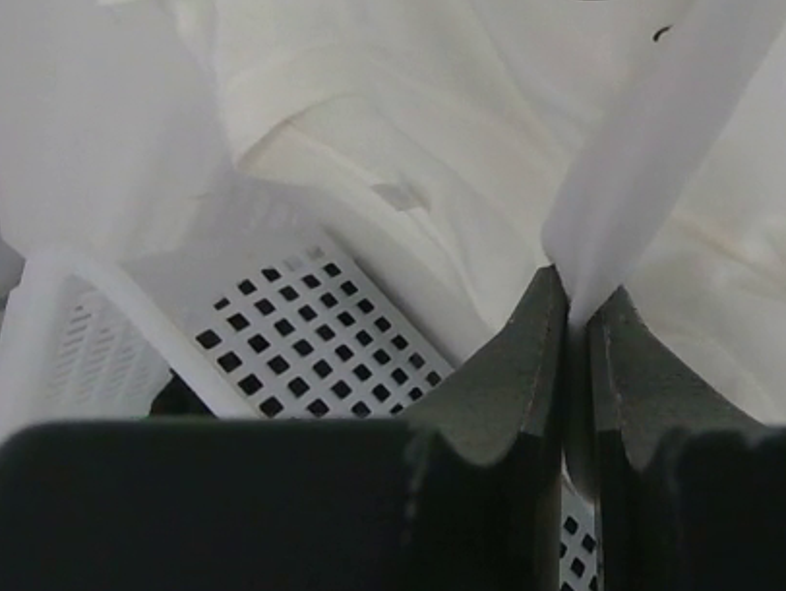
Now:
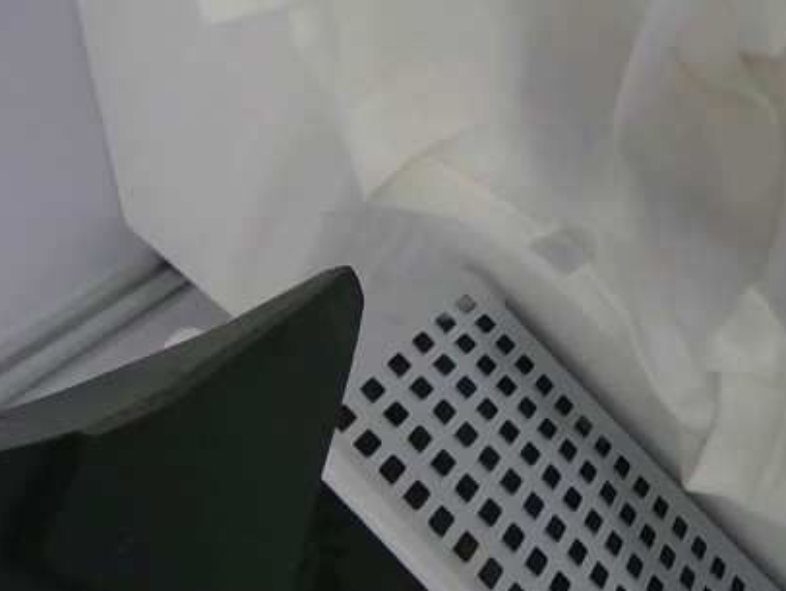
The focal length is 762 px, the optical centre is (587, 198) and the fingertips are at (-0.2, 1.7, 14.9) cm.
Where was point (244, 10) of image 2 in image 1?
out of view
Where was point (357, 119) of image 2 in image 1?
[230, 91]
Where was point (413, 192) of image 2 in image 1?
[277, 162]
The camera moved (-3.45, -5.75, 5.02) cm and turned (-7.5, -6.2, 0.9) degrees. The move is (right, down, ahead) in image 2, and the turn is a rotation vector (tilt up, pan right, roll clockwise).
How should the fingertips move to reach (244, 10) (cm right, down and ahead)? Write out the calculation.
In image 1: out of view, so can't triangulate
Estimated depth ≈ 26.2 cm
Right of the camera = (x - centre x) * depth / focal length = (244 - 587) * 26.2 / 762 = -11.8 cm
Down from the camera = (y - centre y) * depth / focal length = (10 - 198) * 26.2 / 762 = -6.5 cm
From the fingertips = (right, down, depth) - fingertips = (-11.8, -6.5, 26.2) - (-0.2, 1.7, 14.9) = (-11.6, -8.2, 11.3) cm
Would closing now pinch that exact spot? no
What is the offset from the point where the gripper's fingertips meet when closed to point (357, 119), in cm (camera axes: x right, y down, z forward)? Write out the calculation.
In image 1: (230, 91)
Lens distortion: small
Without the rotation = (230, 91) rotated by (7.5, 6.2, -0.9) degrees = (316, -1)
Parallax in y = -1 - 119 = -120 px
Pixels from centre = -1 - 198 = -199 px
Depth = (focal length * move down - pixels from centre * move ahead) / parallax = (762 * (-5.75) - (-199) * 5.02) / (-120) = (-4381.5 - (-998.98)) / (-120) = -3382.52 / (-120) = 28.2 cm
Right of the camera = (x - centre x) * depth / focal length = (357 - 587) * 28.2 / 762 = -8.5 cm
Down from the camera = (y - centre y) * depth / focal length = (119 - 198) * 28.2 / 762 = -2.9 cm
From the fingertips = (right, down, depth) - fingertips = (-8.5, -2.9, 28.2) - (-0.2, 1.7, 14.9) = (-8.3, -4.6, 13.3) cm
Would closing now pinch that exact spot? no
